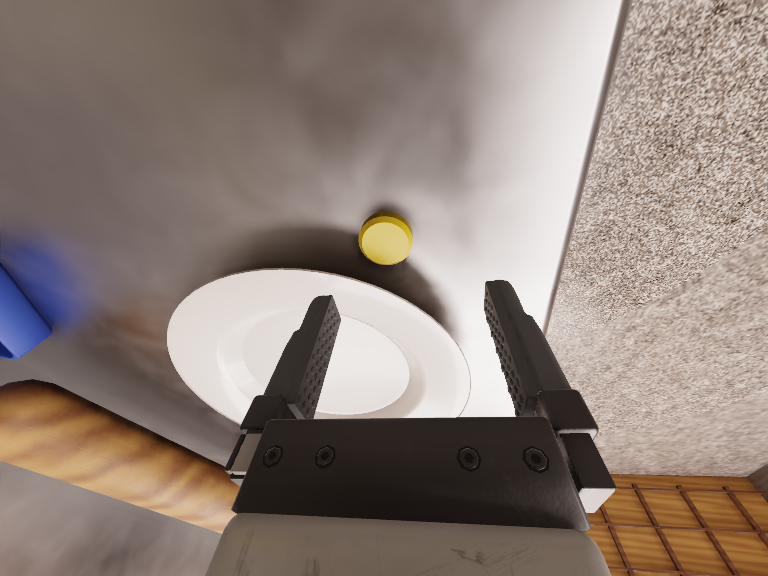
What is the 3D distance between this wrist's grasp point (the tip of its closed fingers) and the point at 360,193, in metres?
0.082

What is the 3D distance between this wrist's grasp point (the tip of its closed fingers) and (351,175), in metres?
0.088

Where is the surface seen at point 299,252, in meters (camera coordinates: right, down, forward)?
(-0.062, -0.026, 0.202)

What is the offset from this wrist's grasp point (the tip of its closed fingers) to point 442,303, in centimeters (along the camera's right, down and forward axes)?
(3.6, 0.6, 9.1)

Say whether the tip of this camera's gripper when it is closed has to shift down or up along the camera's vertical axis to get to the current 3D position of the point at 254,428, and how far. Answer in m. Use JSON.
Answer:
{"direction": "down", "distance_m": 0.034}

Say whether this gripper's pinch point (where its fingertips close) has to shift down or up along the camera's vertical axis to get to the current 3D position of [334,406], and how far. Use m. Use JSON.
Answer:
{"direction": "down", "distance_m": 0.133}

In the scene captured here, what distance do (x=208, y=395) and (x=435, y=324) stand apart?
0.848 feet

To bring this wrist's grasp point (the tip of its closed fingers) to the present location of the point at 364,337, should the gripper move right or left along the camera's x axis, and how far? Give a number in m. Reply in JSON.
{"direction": "left", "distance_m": 0.029}

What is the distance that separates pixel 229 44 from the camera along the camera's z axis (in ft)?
0.434

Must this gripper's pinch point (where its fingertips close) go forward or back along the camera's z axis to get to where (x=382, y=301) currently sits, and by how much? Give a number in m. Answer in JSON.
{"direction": "forward", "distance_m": 0.064}

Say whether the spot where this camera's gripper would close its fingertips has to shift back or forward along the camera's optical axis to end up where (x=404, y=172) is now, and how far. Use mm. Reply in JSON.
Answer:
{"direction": "forward", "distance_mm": 32}

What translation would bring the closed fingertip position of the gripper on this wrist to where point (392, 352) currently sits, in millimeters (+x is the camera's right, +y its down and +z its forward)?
(-3, 53, 125)

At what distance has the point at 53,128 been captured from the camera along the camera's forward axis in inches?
6.38

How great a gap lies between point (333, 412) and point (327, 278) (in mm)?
216

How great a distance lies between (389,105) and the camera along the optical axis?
14.2 cm

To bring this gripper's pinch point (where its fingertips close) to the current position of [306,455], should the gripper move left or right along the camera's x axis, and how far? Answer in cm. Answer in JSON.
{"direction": "left", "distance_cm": 2.9}

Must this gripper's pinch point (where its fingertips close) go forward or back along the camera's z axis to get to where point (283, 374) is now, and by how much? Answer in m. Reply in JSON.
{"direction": "back", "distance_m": 0.034}

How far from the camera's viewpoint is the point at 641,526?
84.45 inches

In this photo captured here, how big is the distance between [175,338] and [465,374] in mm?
251

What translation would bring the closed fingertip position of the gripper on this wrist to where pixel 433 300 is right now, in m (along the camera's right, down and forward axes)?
(0.028, 0.004, 0.090)
